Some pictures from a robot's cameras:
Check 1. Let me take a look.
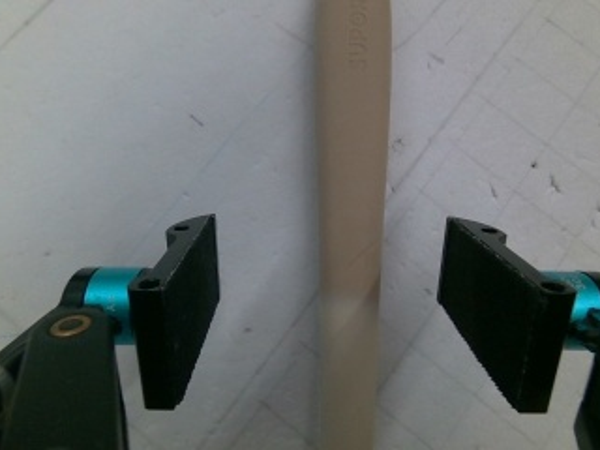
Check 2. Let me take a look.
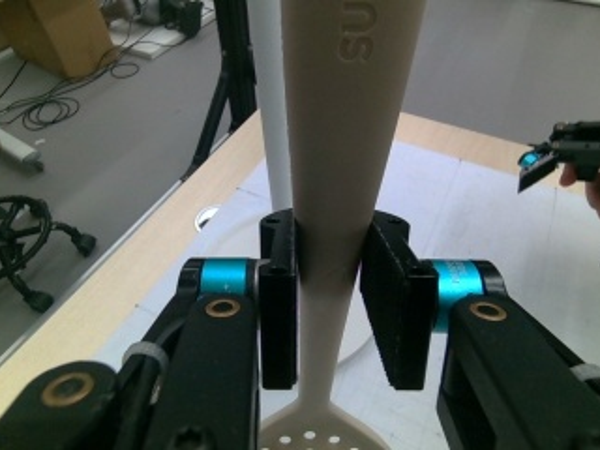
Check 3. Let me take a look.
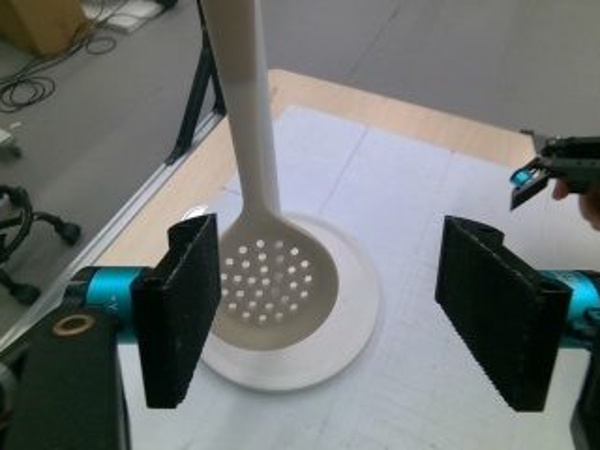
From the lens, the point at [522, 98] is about 65 inches away.
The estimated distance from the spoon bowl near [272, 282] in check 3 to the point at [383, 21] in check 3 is 82 inches.
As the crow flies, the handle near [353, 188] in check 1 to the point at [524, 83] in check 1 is 3 inches.
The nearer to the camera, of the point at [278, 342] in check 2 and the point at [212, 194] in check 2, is the point at [278, 342] in check 2.
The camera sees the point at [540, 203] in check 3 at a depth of 20 inches.
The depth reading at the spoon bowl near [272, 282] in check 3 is 11 inches.
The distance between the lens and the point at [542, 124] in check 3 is 62 inches.
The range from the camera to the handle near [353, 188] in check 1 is 4 inches.
